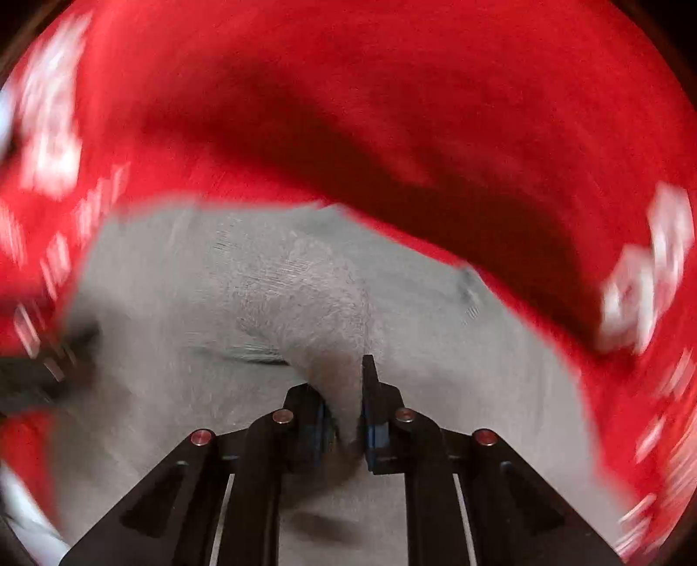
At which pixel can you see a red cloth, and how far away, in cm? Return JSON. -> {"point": [348, 109], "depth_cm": 12.5}
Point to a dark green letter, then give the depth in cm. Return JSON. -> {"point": null, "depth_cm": null}
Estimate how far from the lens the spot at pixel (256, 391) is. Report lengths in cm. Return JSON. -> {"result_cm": 14.4}
